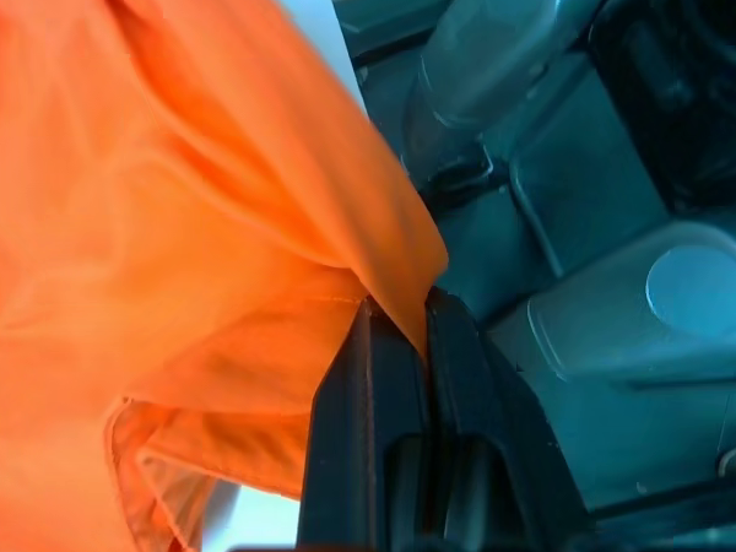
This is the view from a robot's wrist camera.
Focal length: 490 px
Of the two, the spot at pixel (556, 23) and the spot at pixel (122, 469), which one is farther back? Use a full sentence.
Of the pair the spot at pixel (556, 23) and the spot at pixel (122, 469), the one farther out is the spot at pixel (556, 23).
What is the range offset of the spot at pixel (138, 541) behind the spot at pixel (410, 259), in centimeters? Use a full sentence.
The front-to-back separation from the spot at pixel (410, 259) back to the spot at pixel (138, 541) is 6.9 cm.
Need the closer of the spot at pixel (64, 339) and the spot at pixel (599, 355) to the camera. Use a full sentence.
Between the spot at pixel (64, 339) and the spot at pixel (599, 355), the lens is nearest to the spot at pixel (64, 339).
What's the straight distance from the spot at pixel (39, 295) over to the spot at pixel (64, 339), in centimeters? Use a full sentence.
The segment joining the spot at pixel (39, 295) and the spot at pixel (64, 339) has a length of 1.8 cm.
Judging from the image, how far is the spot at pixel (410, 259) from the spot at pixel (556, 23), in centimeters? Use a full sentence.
Between the spot at pixel (410, 259) and the spot at pixel (556, 23), the distance is 32.4 cm.
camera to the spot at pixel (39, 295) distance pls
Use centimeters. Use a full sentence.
The estimated depth of the spot at pixel (39, 295) from the camera is 16.3 cm.
